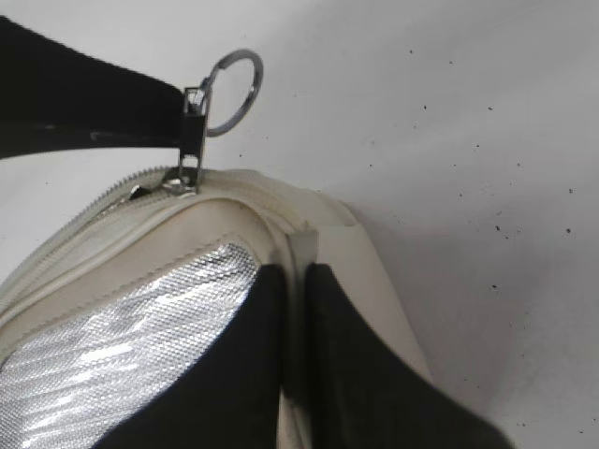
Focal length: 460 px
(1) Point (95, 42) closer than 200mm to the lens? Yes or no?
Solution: no
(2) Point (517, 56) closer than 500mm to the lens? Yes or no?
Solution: yes
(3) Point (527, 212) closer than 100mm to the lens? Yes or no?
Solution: no
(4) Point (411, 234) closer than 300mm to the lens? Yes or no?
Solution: yes
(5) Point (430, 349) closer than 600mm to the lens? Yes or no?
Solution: yes
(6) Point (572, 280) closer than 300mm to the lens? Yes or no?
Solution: yes
